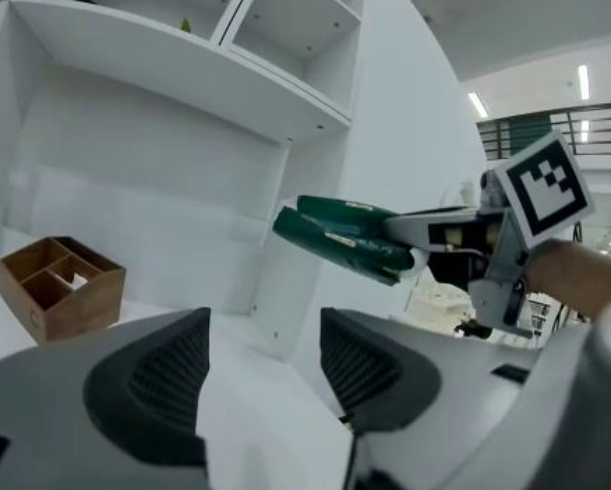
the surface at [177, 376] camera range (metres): 0.067
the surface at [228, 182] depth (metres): 0.513
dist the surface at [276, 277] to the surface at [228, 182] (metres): 0.279
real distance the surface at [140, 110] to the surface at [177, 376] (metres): 0.574
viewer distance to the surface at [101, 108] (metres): 0.284
